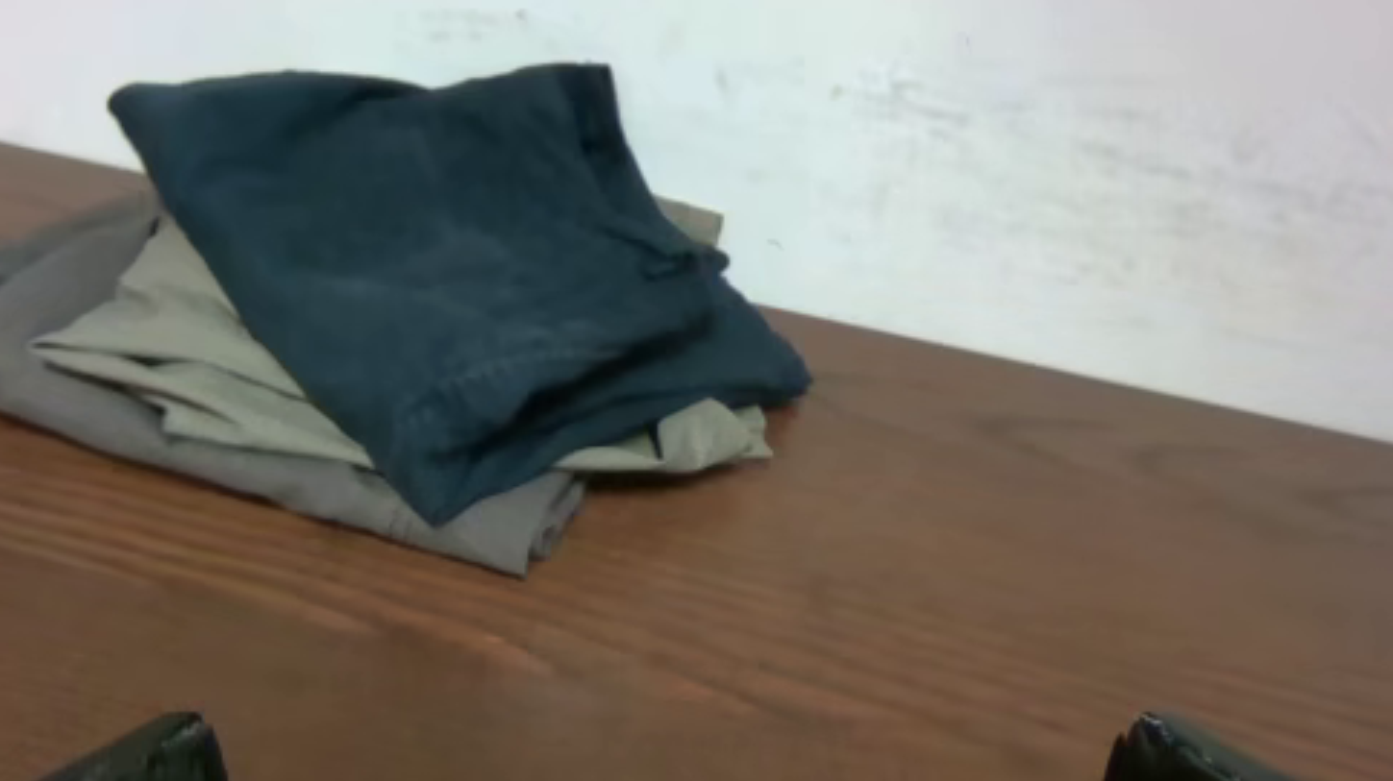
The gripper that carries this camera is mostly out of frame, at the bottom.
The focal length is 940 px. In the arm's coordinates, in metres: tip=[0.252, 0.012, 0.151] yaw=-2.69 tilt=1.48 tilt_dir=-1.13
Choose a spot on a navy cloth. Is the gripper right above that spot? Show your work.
Navy cloth: at (457, 272)
Where the gripper would land: below the image
Gap right in the image ≈ -0.080 m
Gap up in the image ≈ 0.326 m
Image right, in the arm's axes = (cos(yaw), sin(yaw)) = (cos(-2.69), sin(-2.69)) = (-0.900, -0.436)
Image up, in the arm's axes = (-sin(yaw), cos(yaw)) = (0.436, -0.900)
Move = gap right · image right + gap up · image up = -0.080 · (-0.900, -0.436) + 0.326 · (0.436, -0.900) = (0.214, -0.259) m
Goal = tip + move = (0.252, 0.012) + (0.214, -0.259) = (0.466, -0.247) m
Length of the move = √(0.214² + (-0.259)²) = 0.336 m
Lined up (within 0.02 m)? 0.336 ≥ 0.02, so no
